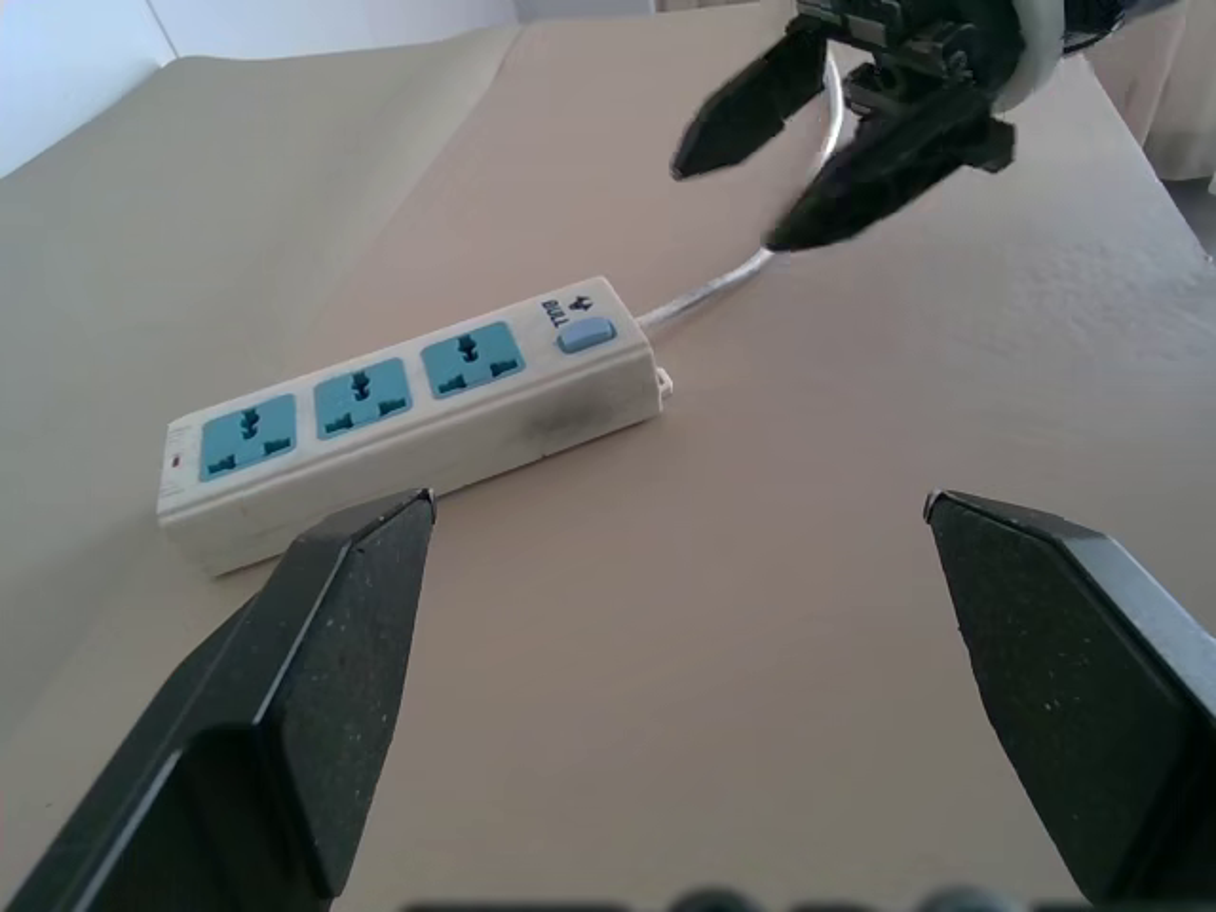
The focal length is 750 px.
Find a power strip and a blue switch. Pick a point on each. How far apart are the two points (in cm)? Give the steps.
Power strip: at (445, 409), depth ≈ 26.9 cm
Blue switch: at (593, 331), depth ≈ 27.8 cm
Offset across the image ≈ 6.1 cm
Depth offset = 27.8 - 26.9 = 0.9 cm
Straight-line distance = √(offset across the image² + depth offset²) = √(6.1² + 0.9²) = 6.2 cm
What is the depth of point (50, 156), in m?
0.639
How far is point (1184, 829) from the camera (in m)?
0.060
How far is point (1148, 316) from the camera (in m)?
0.293
